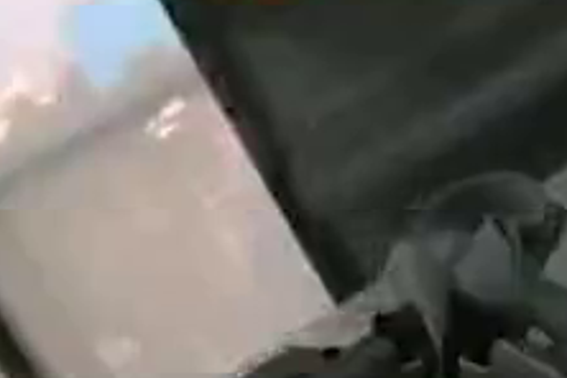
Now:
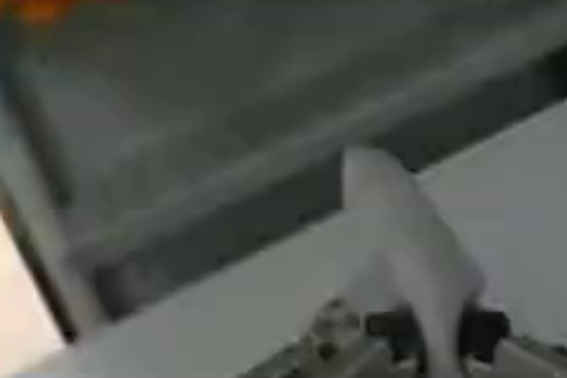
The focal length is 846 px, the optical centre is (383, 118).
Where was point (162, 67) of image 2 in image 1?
[357, 23]
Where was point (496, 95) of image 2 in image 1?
out of view
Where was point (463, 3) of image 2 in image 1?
out of view
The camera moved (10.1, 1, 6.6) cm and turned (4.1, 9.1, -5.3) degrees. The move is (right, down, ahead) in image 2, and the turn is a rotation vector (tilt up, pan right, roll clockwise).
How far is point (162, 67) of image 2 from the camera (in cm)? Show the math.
Match in image 1: (357, 23)
Lens distortion: small
With the camera's turn undone = (357, 23) rotated by (-4.1, -9.1, 5.3) degrees = (228, 75)
Disparity in x = 228 - 162 = 66 px
Pixels from centre = 228 - 383 = -155 px
Depth = (focal length * move right - pixels from centre * move ahead) / disparity = (846 * 10.1 - (-155) * 6.6) / 66 = (8544.6 - (-1023)) / 66 = 9567.6 / 66 = 145.0 cm
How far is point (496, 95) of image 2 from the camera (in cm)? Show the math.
Match in image 1: out of view, so can't triangulate
Depth by eye: about 158.1 cm
